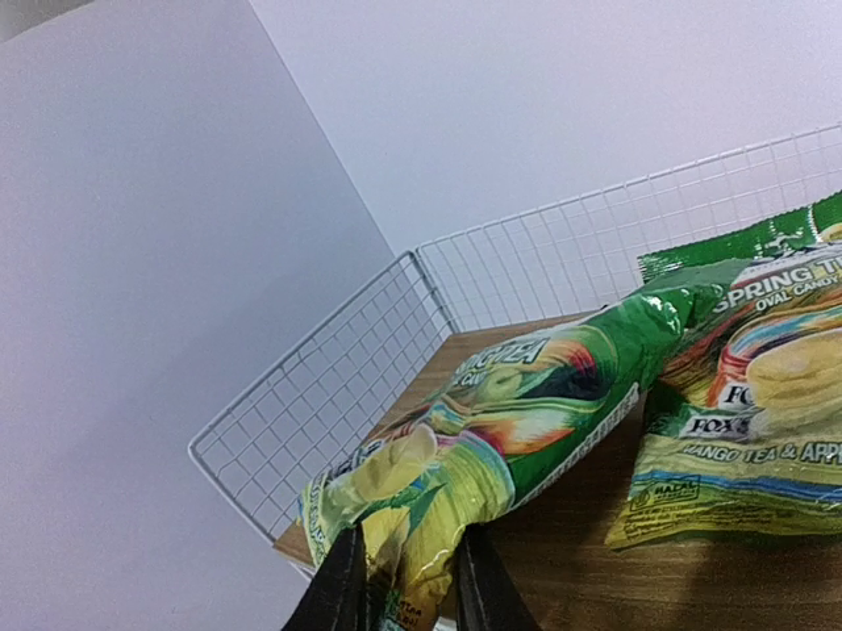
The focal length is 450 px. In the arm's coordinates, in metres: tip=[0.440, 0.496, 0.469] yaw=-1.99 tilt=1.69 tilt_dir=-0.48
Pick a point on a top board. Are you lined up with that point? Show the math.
Top board: at (580, 565)
Going straight down, the gripper lands at: (408, 546)
Gap right in the image ≈ 0.032 m
Gap up in the image ≈ 0.015 m, ignoring height (the point only appears below the landing spot because of the viewpoint)
Image right, in the arm's axes = (cos(yaw), sin(yaw)) = (cos(-1.99), sin(-1.99)) = (-0.407, -0.913)
Image up, in the arm's axes = (-sin(yaw), cos(yaw)) = (0.913, -0.407)
Move = gap right × image right + gap up × image up = 0.032 × (-0.407, -0.913) + 0.015 × (0.913, -0.407) = (0.001, -0.035) m
New position = tip + move = (0.440, 0.496) + (0.001, -0.035) = (0.441, 0.461) m
Distance to move = √(0.001² + (-0.035)²) = 0.035 m
Lined up (within 0.02 m)? 0.035 ≥ 0.02, so no
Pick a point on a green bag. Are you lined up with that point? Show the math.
Green bag: at (499, 421)
Going straight down, the gripper lands at: (408, 546)
Gap right in the image ≈ 0.030 m
Gap up in the image ≈ 0.017 m
Image right, in the arm's axes = (cos(yaw), sin(yaw)) = (cos(-1.99), sin(-1.99)) = (-0.407, -0.913)
Image up, in the arm's axes = (-sin(yaw), cos(yaw)) = (0.913, -0.407)
Move = gap right × image right + gap up × image up = 0.030 × (-0.407, -0.913) + 0.017 × (0.913, -0.407) = (0.003, -0.034) m
New position = tip + move = (0.440, 0.496) + (0.003, -0.034) = (0.443, 0.462) m
Distance to move = √(0.003² + (-0.034)²) = 0.034 m
Lined up (within 0.02 m)? 0.034 ≥ 0.02, so no
